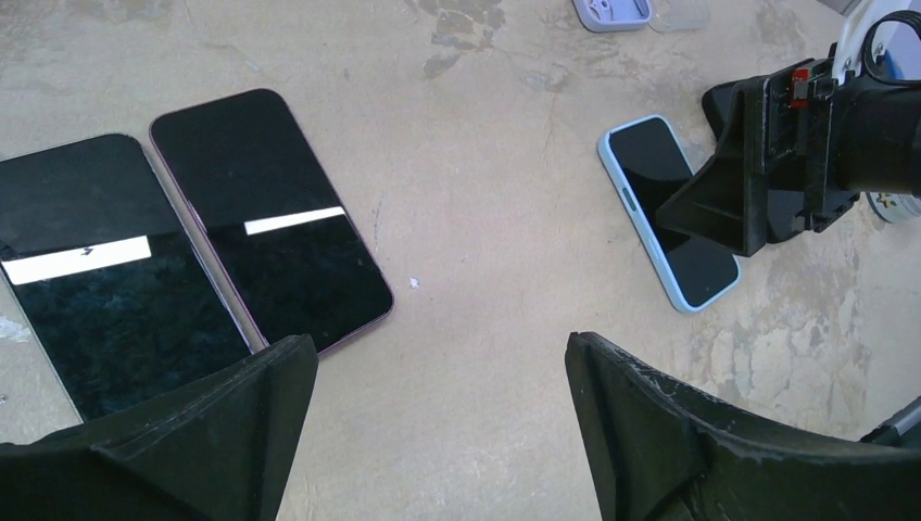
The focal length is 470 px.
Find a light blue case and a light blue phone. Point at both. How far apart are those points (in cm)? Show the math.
Light blue case: pixel (625, 192), depth ≈ 34.7 cm
Light blue phone: pixel (644, 160), depth ≈ 35.7 cm
Offset in the image plane ≈ 3.2 cm
Depth offset = 35.7 - 34.7 = 1.0 cm
Total distance = sqrt(offset in the image plane^2 + depth offset^2) = sqrt(3.2^2 + 1.0^2) = 3.4 cm
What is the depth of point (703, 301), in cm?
34.9
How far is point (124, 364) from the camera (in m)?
0.205
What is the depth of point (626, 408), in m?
0.103
